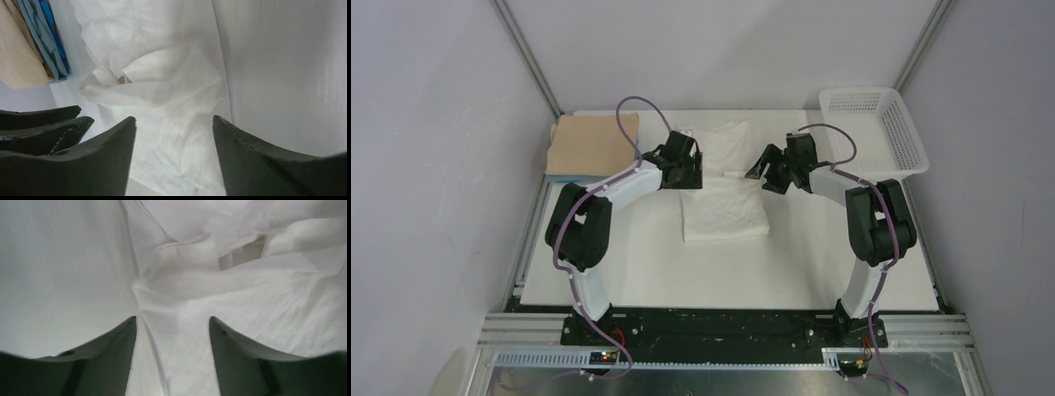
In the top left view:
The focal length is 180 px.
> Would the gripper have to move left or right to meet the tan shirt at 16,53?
Left.
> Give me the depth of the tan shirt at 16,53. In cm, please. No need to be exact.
36 centimeters.
